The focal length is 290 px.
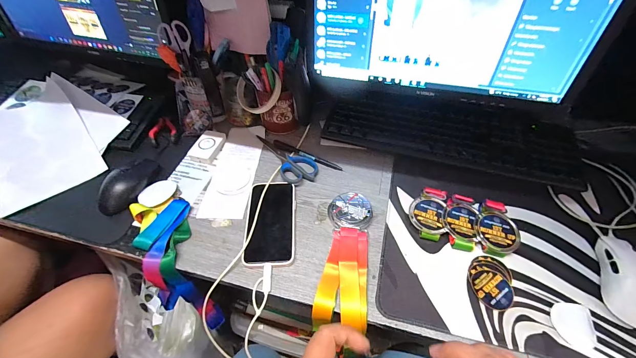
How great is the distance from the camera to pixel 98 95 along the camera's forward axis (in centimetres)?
60.1

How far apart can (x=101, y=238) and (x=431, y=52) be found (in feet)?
1.955

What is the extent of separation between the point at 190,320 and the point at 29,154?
1.413 feet

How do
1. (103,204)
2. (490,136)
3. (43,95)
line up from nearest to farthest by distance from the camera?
(103,204) < (490,136) < (43,95)

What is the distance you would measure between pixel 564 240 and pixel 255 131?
0.546 metres

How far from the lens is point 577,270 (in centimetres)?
38.5

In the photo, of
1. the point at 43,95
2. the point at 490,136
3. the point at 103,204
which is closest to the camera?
the point at 103,204

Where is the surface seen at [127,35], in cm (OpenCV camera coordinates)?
(-38.0, -28.6, 57.2)

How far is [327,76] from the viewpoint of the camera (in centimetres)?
53.6

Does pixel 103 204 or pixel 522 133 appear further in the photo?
pixel 522 133

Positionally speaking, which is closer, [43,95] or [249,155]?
[249,155]

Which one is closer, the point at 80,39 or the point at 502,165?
the point at 502,165

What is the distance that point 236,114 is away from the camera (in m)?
0.573

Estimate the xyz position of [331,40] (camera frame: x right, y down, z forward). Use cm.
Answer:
(2.3, -23.9, 49.6)

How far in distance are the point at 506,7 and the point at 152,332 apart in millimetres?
832

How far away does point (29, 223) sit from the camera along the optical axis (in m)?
0.437

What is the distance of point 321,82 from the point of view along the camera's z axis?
1.780 ft

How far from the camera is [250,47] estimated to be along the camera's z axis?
21.13 inches

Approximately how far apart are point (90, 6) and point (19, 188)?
1.190ft

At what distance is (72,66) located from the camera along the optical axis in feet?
2.438

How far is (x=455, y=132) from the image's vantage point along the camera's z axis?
53.1 cm

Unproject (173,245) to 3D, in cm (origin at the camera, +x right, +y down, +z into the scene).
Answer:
(-20.6, 9.5, 41.0)

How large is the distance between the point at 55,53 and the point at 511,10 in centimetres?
98.6
